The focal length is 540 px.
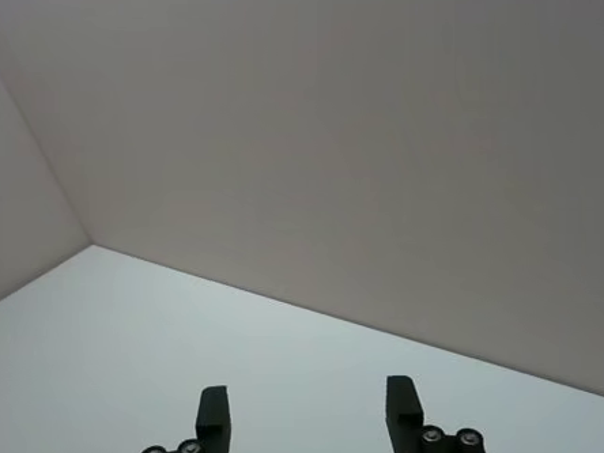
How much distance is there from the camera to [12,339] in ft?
2.291

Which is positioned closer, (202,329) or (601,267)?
(601,267)

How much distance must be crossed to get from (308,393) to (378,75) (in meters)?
0.303

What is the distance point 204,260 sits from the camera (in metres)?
0.724

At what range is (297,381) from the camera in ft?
1.746

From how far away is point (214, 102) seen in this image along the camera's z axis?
0.532 meters

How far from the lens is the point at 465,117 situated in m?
0.381

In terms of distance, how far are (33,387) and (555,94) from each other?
2.004 ft

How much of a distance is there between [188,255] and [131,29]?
31.0 centimetres

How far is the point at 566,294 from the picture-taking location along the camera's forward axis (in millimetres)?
416

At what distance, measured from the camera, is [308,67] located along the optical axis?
0.438m

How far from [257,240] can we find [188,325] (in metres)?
0.134

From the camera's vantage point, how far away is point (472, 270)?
456mm

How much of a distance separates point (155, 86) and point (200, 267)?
0.875 ft

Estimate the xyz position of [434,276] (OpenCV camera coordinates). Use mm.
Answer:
(121, 46, 489)

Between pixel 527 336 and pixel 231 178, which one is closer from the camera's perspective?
pixel 527 336

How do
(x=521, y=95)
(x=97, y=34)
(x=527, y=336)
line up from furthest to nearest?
(x=97, y=34), (x=527, y=336), (x=521, y=95)

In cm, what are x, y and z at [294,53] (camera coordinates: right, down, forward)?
(-0.6, -14.0, 43.8)

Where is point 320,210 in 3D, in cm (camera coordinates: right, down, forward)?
(1.8, -1.6, 52.8)

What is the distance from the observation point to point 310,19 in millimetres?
411

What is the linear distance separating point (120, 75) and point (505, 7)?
0.428 meters

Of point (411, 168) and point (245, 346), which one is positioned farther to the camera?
point (245, 346)

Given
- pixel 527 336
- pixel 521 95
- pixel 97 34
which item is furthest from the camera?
pixel 97 34
